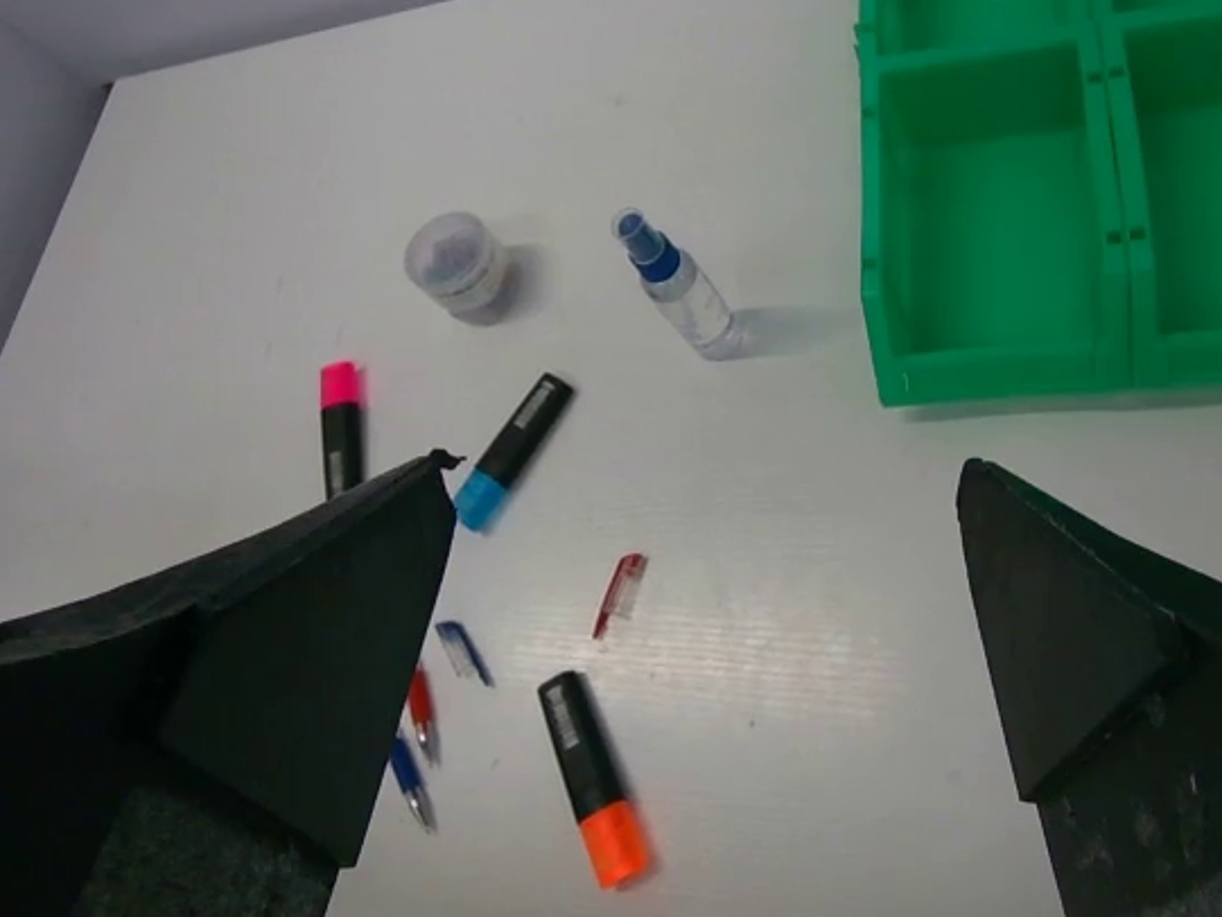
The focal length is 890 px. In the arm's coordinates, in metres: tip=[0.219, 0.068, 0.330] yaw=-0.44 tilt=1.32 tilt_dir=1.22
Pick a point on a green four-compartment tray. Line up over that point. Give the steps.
Green four-compartment tray: at (1164, 105)
Going straight down, the gripper lands at: (948, 671)
Error right in the picture ≈ 0.145 m
Error up in the picture ≈ 0.285 m
Picture right, in the arm's axes = (cos(yaw), sin(yaw)) = (cos(-0.44), sin(-0.44)) = (0.905, -0.426)
Picture up, in the arm's axes = (-sin(yaw), cos(yaw)) = (0.426, 0.905)
Move = error right × picture right + error up × picture up = 0.145 × (0.905, -0.426) + 0.285 × (0.426, 0.905) = (0.253, 0.196) m
Target = tip + move = (0.219, 0.068) + (0.253, 0.196) = (0.472, 0.264) m
Distance to move = √(0.253² + 0.196²) = 0.320 m
Lined up before moving (within 0.02 m)? 0.320 ≥ 0.02, so no
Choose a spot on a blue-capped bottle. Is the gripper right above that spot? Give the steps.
Blue-capped bottle: at (674, 278)
Going straight down, the gripper lands at: (948, 671)
Error right in the picture ≈ -0.108 m
Error up in the picture ≈ 0.185 m
Picture right, in the arm's axes = (cos(yaw), sin(yaw)) = (cos(-0.44), sin(-0.44)) = (0.905, -0.426)
Picture up, in the arm's axes = (-sin(yaw), cos(yaw)) = (0.426, 0.905)
Move = error right × picture right + error up × picture up = -0.108 × (0.905, -0.426) + 0.185 × (0.426, 0.905) = (-0.019, 0.213) m
Target = tip + move = (0.219, 0.068) + (-0.019, 0.213) = (0.200, 0.281) m
Distance to move = √((-0.019)² + 0.213²) = 0.214 m
Lined up (within 0.02 m)? 0.214 ≥ 0.02, so no
